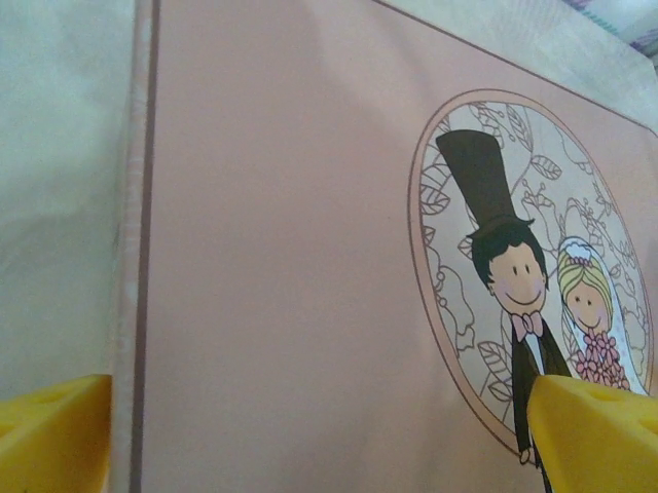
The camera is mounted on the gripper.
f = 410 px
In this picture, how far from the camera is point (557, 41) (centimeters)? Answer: Approximately 39 centimeters.
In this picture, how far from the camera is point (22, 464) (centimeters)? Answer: 6 centimeters, roughly.
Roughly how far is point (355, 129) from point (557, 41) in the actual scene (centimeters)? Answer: Around 39 centimeters, point to point.
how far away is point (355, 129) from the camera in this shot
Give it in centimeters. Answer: It's about 11 centimeters away.
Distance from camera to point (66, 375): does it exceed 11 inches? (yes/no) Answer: No
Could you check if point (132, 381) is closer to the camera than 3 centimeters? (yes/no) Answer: No
